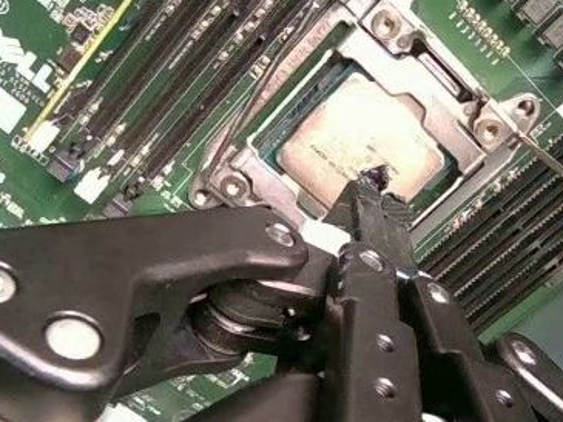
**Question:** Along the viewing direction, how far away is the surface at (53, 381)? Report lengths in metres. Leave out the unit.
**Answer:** 0.066

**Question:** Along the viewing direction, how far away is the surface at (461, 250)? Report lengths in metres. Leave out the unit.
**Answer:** 0.208

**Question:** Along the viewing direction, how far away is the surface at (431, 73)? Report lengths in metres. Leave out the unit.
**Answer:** 0.183

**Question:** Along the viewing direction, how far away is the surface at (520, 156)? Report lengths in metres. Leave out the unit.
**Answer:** 0.197

